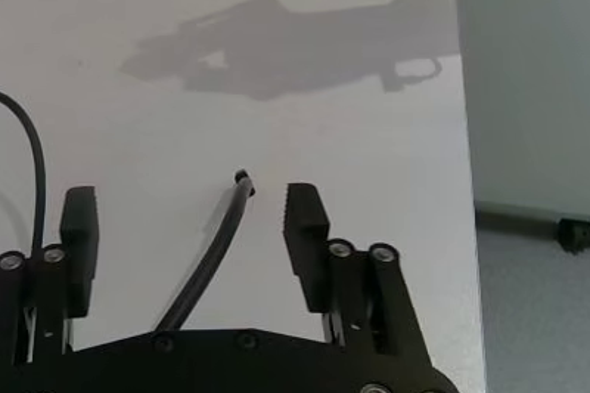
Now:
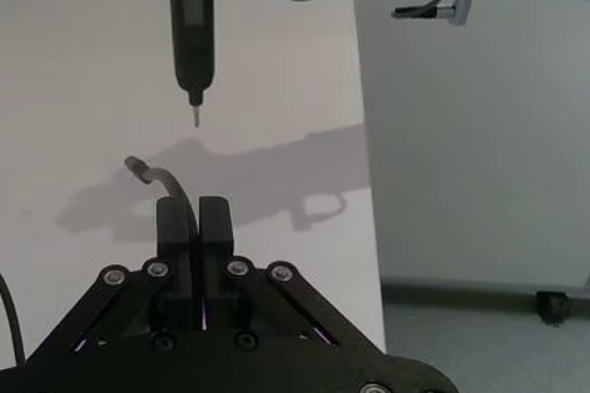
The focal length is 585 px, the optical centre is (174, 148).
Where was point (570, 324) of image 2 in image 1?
[589, 253]
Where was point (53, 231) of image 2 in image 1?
[104, 77]
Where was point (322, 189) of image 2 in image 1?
[412, 55]
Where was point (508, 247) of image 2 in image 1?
[542, 170]
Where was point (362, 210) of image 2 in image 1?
[455, 79]
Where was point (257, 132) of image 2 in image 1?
out of view
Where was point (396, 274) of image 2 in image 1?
hidden
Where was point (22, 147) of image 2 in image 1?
out of view
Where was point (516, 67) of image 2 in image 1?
out of view
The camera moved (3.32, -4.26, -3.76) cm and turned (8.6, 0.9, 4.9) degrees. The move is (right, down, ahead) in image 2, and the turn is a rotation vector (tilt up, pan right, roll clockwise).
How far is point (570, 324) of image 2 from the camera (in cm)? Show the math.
Same point in image 1: (589, 253)
Lens distortion: too large to triangulate
Depth by eye ≈ 110.5 cm
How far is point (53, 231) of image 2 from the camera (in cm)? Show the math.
Same point in image 1: (104, 77)
Lens distortion: small
Corrected for the turn = (104, 77) rotated by (-8.6, -0.9, -4.9) degrees = (93, 172)
Parallax in y = 172 - 231 = -59 px
Pixels from centre = 172 - 148 = 24 px
Depth = (focal length · move down - pixels from centre · move ahead) / parallax = (585 · (-4.26) - 24 · (-3.76)) / (-59) = (-2492.1 - (-90.24)) / (-59) = -2401.86 / (-59) = 40.7 cm
